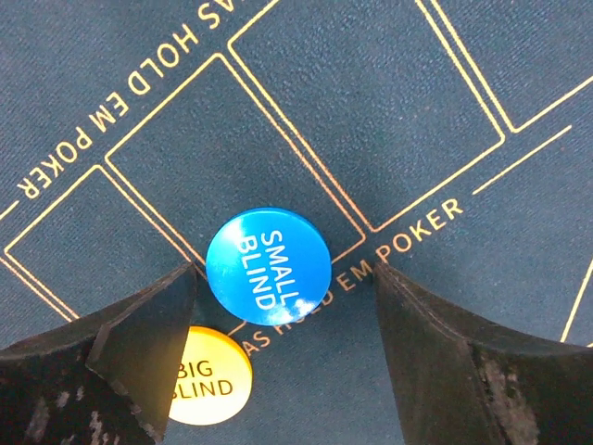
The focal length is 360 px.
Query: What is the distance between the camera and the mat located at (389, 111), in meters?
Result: 0.132 m
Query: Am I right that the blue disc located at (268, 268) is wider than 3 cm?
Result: yes
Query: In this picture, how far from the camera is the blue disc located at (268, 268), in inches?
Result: 5.7 in
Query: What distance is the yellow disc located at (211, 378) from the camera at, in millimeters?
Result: 162 mm
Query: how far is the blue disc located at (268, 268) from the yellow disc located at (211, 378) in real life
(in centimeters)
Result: 6.1 cm
